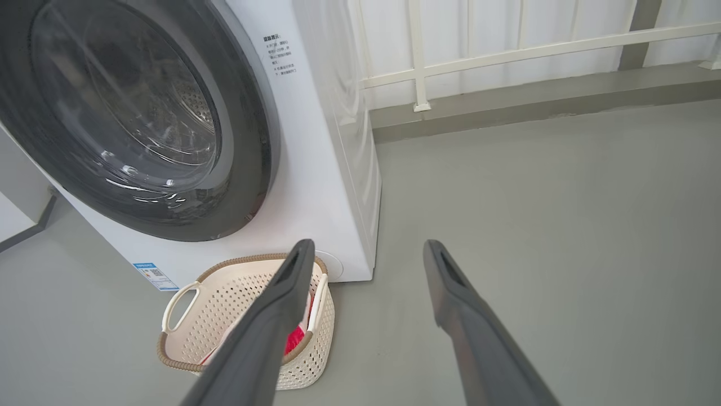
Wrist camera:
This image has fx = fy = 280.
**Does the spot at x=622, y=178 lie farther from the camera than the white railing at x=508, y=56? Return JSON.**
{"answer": false}

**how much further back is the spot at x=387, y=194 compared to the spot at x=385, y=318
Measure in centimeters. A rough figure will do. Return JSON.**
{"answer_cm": 35}

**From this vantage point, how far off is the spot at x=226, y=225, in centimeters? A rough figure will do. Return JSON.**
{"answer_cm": 51}

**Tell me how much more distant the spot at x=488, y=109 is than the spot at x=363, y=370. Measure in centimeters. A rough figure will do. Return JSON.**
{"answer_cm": 63}

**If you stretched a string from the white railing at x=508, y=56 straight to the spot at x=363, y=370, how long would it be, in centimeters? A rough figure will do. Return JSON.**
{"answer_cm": 132}

